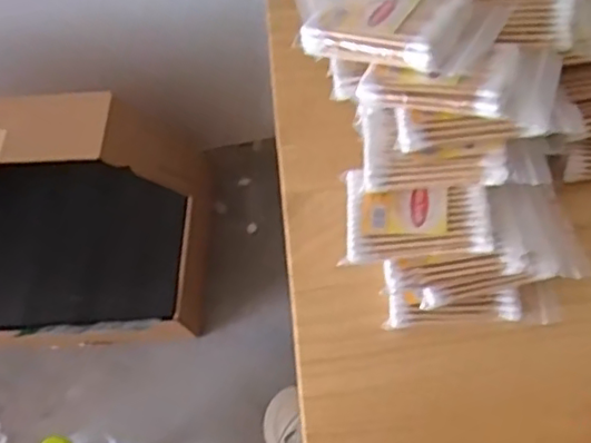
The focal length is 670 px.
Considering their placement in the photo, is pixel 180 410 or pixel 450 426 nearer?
pixel 450 426

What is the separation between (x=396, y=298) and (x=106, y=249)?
68.5 centimetres

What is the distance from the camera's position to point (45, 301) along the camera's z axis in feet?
3.094

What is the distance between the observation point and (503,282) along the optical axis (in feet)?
1.097

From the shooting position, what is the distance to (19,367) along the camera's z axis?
97.9 cm

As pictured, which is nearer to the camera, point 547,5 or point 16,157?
point 547,5

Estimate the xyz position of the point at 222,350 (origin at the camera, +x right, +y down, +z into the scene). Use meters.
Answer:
(-0.098, 0.179, 0.949)

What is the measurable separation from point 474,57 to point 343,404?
0.192 meters

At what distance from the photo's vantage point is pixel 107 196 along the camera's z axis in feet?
3.220

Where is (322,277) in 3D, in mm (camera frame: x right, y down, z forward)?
(16, 33, 389)

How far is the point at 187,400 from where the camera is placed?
36.70 inches

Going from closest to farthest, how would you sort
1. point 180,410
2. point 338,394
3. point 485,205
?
point 485,205 → point 338,394 → point 180,410

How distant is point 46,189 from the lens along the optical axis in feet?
3.199

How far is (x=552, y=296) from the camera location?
1.156ft

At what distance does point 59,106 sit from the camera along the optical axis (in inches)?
28.85

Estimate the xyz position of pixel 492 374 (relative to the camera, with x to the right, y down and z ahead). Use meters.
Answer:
(0.107, 0.083, 0.348)

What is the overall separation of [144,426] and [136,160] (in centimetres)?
37.2

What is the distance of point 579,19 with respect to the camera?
338 mm

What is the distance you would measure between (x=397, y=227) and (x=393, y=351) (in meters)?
0.080

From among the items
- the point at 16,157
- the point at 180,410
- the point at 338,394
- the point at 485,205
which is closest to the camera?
the point at 485,205

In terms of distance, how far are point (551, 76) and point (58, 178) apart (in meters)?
0.792

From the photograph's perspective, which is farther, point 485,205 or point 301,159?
point 301,159

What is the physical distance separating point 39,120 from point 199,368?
1.272 feet
